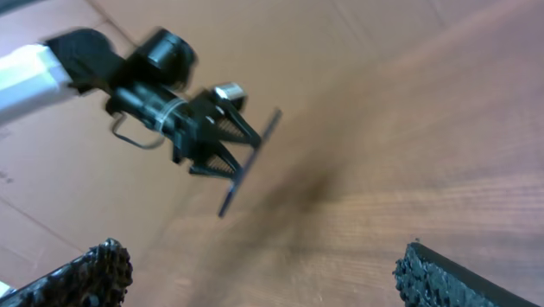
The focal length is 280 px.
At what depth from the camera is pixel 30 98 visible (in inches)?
12.10

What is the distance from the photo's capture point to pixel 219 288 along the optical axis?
0.435 meters

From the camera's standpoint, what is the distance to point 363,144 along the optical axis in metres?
0.415

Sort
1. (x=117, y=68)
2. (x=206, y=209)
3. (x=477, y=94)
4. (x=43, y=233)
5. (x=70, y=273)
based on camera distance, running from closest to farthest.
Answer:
(x=70, y=273), (x=477, y=94), (x=117, y=68), (x=206, y=209), (x=43, y=233)

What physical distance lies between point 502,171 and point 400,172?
9.9 cm

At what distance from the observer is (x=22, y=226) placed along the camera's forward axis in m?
0.739

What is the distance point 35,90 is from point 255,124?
2.175 feet

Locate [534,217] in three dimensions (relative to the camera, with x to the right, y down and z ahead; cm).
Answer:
(19.0, 4.6, 20.4)

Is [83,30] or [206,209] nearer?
[83,30]

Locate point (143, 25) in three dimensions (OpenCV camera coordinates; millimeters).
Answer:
(-419, -418, 903)

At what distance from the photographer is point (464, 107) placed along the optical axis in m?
0.321

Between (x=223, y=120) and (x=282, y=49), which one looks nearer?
(x=223, y=120)

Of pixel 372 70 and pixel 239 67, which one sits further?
pixel 239 67

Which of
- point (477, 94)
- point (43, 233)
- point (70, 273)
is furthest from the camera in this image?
point (43, 233)

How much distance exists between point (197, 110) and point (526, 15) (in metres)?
0.421

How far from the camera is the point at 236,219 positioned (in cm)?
55.6

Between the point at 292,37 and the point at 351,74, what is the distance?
0.175m

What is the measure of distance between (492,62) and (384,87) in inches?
6.34

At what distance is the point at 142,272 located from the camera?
756mm

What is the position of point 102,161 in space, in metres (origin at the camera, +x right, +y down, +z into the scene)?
(-0.546, 0.025, 0.889)

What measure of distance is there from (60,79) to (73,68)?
2.0cm

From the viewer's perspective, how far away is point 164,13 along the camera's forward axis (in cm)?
81.6

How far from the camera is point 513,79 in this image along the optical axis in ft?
0.977
